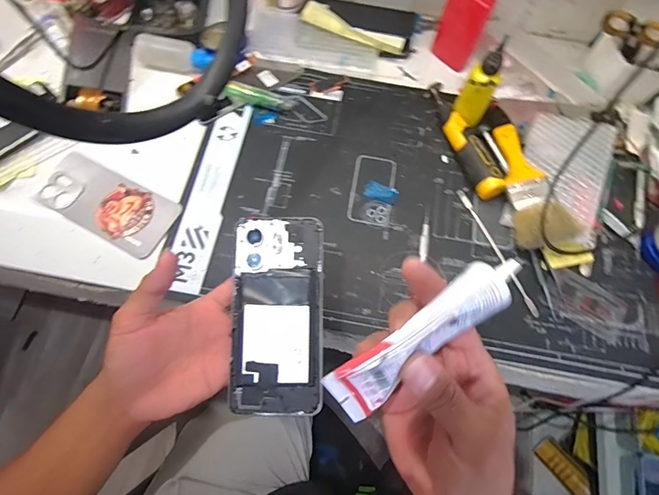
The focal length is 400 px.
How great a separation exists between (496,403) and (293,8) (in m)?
0.553

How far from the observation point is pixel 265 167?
18.94 inches

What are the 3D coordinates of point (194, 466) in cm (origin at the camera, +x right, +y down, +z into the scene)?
(-16.7, 27.1, 50.0)

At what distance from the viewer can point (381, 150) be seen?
0.499 m

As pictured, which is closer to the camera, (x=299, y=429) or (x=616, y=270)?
(x=616, y=270)

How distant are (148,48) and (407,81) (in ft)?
1.094

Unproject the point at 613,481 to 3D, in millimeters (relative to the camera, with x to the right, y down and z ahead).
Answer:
(567, 467, 807)

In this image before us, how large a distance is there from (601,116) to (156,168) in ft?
1.888

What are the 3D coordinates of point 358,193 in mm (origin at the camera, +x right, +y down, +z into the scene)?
(34, -63, 474)

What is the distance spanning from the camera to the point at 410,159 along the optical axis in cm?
49.8

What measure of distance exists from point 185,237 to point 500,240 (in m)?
0.352

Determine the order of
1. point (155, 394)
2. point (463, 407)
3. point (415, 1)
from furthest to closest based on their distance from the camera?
point (415, 1) → point (155, 394) → point (463, 407)

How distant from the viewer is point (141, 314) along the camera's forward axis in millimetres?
312

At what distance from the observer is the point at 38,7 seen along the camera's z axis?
0.520 m

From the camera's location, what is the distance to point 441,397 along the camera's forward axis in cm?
22.0

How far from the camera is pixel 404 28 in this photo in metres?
0.627

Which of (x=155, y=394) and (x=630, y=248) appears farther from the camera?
(x=630, y=248)

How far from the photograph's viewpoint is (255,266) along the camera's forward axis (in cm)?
34.4

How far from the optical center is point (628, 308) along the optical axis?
437 millimetres

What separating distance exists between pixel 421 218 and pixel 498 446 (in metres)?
0.284

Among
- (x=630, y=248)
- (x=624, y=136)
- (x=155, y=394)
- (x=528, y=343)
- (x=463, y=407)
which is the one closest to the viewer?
(x=463, y=407)

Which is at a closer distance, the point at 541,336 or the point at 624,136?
the point at 541,336

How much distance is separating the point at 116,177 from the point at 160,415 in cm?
27.0
